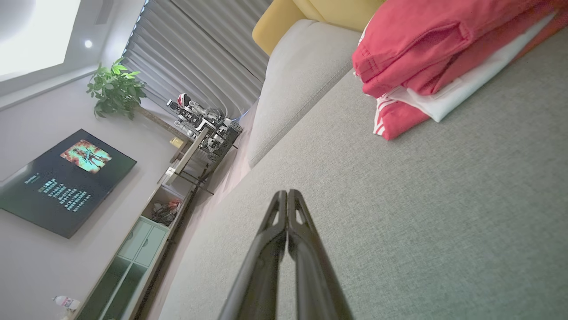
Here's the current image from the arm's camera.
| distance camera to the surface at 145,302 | 2.1 m |
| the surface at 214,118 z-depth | 3.1 m |
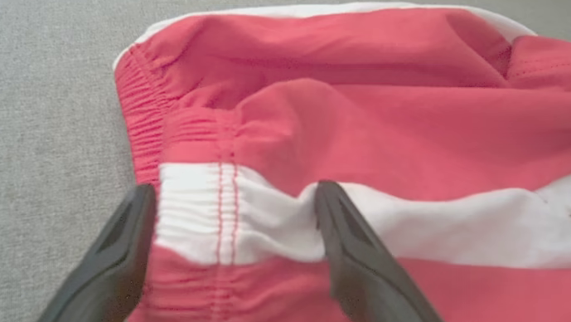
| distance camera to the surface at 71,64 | 0.2 m |
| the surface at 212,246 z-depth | 0.1 m |
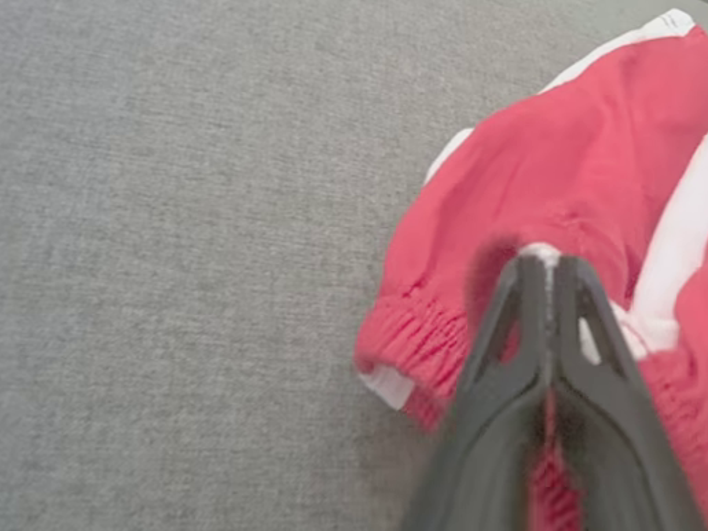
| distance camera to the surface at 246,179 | 0.2 m |
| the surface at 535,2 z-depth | 0.3 m |
